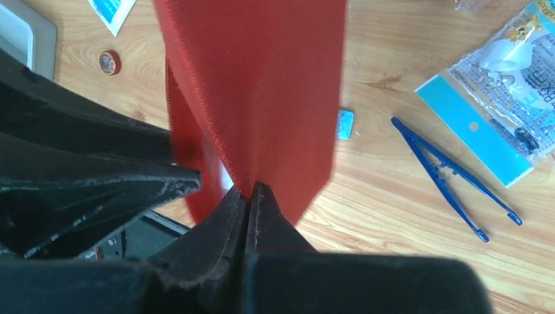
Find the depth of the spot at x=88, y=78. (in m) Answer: 0.426
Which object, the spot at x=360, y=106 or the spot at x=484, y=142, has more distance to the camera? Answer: spot at x=360, y=106
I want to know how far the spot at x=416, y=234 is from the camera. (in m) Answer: 0.302
